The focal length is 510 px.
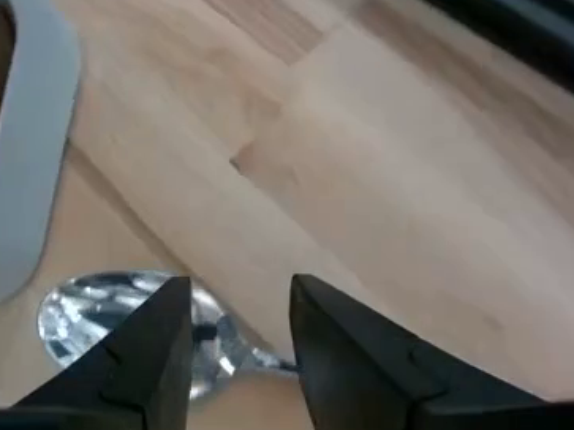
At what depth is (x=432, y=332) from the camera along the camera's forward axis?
174mm

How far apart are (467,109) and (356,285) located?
0.236 feet

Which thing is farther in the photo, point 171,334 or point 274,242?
point 274,242

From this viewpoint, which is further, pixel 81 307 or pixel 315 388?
pixel 81 307

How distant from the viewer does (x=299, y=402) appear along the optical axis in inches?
6.83

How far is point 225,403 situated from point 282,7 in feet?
0.49

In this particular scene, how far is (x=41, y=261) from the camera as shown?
183mm

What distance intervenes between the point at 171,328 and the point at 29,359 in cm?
12.7

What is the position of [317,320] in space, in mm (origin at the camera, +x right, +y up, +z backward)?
(5, -19, -96)

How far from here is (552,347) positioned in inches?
6.94

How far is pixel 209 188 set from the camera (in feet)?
0.61

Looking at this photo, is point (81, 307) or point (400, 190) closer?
point (81, 307)

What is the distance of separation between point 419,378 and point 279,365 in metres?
0.11

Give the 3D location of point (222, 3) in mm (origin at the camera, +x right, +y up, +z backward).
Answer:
(-27, 86, -208)

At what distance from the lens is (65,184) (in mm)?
191

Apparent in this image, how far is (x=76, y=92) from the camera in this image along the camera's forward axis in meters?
0.20

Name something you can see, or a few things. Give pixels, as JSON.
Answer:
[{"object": "metal spoon", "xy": [113, 320]}]

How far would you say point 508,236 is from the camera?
0.18 metres
